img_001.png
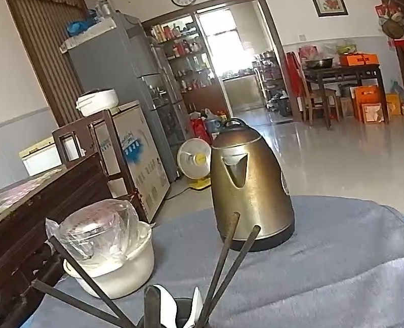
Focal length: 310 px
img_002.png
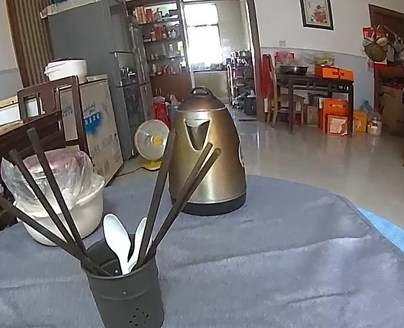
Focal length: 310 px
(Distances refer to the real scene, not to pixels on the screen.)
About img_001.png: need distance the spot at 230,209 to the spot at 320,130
11.5 feet

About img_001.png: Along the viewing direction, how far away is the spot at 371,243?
1.6 feet

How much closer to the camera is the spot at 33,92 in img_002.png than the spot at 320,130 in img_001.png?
7.1 feet

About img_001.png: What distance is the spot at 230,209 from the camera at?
1.8 feet

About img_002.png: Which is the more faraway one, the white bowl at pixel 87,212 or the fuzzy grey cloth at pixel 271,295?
the white bowl

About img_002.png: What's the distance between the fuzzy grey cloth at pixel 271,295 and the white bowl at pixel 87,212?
1.1 feet

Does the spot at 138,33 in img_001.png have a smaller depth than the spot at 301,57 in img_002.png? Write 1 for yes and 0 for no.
1

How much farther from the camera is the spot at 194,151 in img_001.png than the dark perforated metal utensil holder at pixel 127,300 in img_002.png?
7.9 feet

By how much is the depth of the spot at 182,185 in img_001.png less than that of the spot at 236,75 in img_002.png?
6.1 feet

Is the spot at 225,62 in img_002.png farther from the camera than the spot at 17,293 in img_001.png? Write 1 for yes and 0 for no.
1

